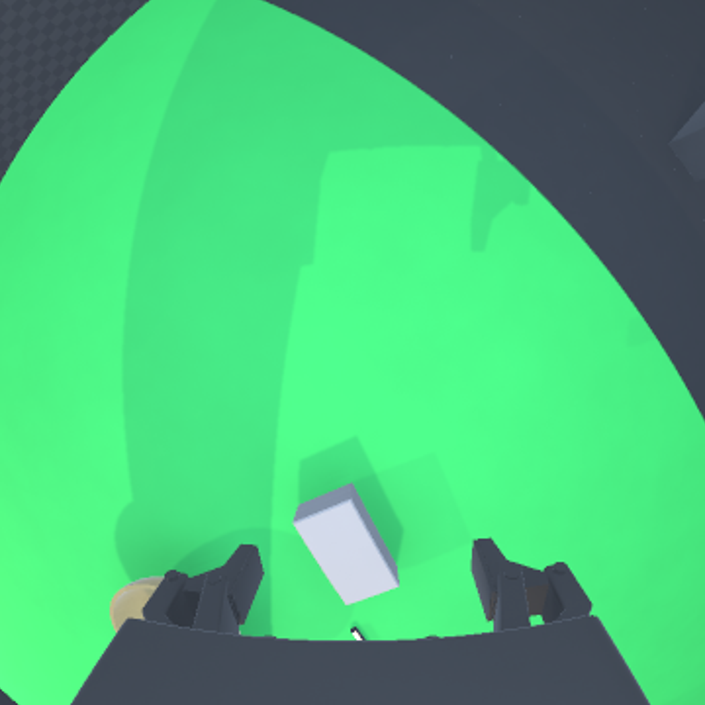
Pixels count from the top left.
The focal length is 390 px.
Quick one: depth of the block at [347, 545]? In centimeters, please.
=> 18.3 cm.
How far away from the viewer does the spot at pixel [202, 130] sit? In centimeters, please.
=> 19.3 cm.
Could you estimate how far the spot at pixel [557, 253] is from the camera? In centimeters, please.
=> 19.1 cm.
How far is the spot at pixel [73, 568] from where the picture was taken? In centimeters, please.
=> 21.8 cm.
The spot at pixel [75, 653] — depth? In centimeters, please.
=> 22.8 cm.
